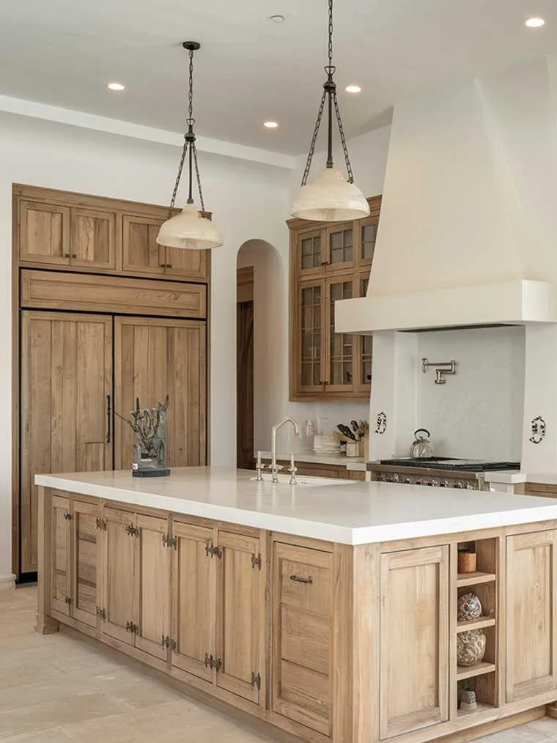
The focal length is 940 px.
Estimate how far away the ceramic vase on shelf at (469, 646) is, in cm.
353.7
